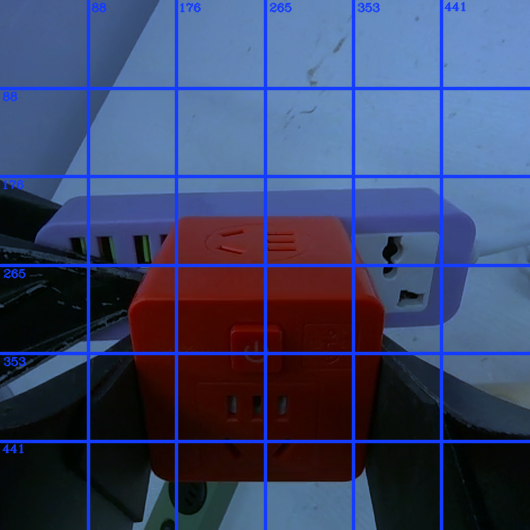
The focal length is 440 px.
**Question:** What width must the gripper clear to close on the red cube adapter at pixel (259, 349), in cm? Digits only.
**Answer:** 5.6

